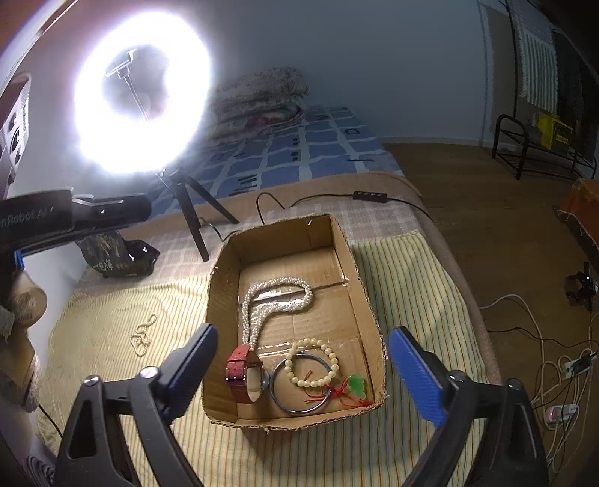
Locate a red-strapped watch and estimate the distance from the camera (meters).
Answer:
[240, 371], 0.187 meters

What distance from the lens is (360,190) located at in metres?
0.482

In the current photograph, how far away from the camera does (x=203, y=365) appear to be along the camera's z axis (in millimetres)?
83

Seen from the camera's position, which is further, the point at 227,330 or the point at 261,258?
the point at 261,258

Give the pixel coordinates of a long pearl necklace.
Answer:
[277, 296]

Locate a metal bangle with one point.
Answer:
(300, 405)

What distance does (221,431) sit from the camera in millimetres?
190

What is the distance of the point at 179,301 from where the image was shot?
0.348m

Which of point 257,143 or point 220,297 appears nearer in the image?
point 220,297

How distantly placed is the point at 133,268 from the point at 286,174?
474 millimetres

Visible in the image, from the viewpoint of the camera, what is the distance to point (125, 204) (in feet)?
0.364

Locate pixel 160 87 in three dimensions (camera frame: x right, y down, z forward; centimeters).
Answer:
(-20.6, -23.8, 23.8)

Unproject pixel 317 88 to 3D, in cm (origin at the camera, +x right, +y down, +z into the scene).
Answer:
(11.6, -103.0, 127.2)

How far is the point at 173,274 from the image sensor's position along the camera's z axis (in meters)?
0.406

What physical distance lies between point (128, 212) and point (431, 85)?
1.842 metres

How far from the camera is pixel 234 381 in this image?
0.183 m

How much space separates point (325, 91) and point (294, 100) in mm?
549

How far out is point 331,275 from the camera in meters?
0.321

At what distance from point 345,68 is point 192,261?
58.31 inches

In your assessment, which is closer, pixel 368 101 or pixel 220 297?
pixel 220 297

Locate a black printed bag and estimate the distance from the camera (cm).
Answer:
[116,255], 39.4 cm

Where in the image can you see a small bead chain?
[142, 336]

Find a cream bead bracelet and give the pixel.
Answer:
(313, 362)
